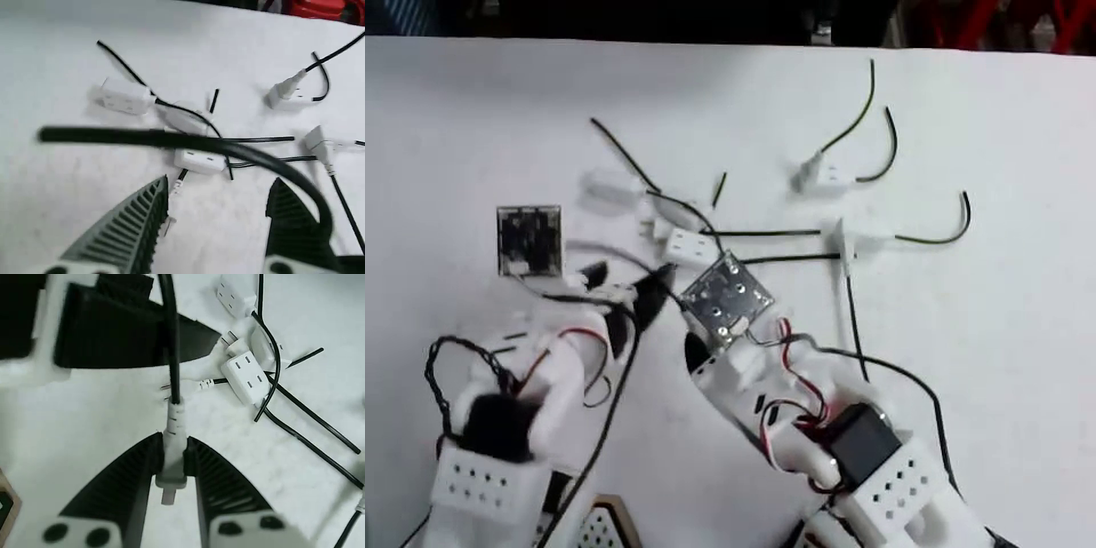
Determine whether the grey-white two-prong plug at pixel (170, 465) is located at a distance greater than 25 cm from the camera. no
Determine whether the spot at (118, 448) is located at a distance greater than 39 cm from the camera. no
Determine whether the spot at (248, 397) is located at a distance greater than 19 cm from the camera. yes
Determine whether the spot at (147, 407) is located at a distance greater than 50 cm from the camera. no
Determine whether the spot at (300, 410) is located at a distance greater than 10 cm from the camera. yes
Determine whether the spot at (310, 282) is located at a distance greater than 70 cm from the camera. no
